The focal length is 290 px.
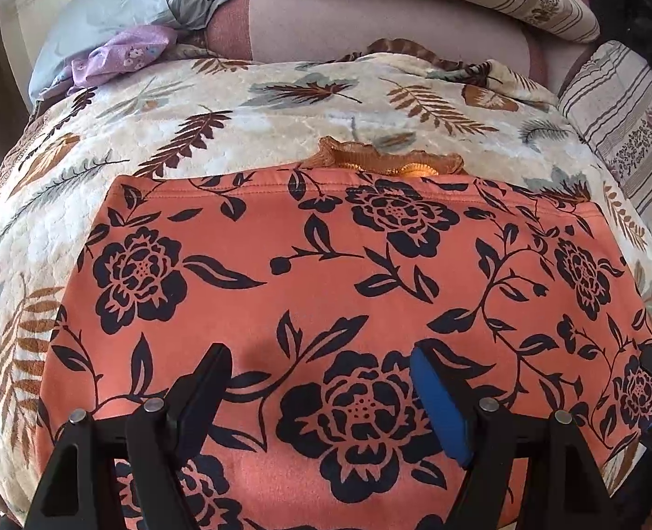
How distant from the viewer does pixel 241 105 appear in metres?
0.31

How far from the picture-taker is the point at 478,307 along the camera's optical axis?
0.14 m

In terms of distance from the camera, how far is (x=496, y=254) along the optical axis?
6.53 inches

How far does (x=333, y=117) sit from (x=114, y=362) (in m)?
0.30

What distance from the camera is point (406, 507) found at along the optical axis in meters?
0.09

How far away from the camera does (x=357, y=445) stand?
0.341ft

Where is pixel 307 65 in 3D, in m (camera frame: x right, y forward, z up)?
(-0.030, 0.408, 0.350)

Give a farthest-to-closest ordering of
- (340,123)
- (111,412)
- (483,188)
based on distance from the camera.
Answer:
(340,123)
(483,188)
(111,412)

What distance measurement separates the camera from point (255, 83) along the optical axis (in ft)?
1.15

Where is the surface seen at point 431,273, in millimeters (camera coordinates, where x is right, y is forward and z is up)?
(61, 157, -5)

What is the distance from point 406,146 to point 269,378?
0.841 ft

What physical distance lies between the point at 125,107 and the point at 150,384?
1.466ft

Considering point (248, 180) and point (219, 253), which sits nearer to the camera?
point (219, 253)

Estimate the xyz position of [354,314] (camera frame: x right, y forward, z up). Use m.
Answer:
(0.014, 0.140, -0.025)

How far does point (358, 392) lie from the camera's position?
0.12 m

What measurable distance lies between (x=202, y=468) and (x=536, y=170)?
0.43 metres

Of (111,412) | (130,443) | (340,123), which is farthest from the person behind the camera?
(340,123)

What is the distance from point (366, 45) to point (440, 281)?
1.641 ft

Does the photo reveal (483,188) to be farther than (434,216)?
Yes

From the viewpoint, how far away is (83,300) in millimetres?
130

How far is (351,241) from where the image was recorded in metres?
0.16

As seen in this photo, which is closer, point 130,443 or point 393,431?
point 130,443

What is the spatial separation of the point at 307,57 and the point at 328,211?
442 mm
